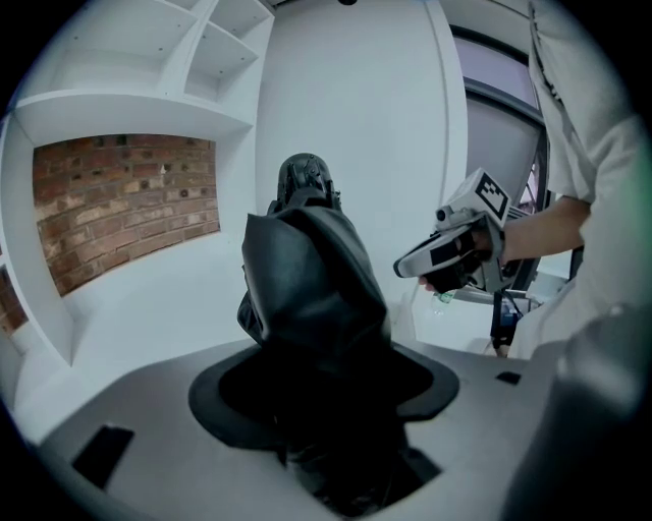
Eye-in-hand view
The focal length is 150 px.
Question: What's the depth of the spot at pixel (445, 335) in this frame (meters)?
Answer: approx. 0.717 m

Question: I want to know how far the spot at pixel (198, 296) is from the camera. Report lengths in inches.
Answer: approx. 13.5 in

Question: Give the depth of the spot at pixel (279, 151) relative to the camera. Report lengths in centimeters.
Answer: approx. 75.2 cm

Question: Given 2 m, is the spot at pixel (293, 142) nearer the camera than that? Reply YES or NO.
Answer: YES

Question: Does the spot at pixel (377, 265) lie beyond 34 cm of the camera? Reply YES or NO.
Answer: YES

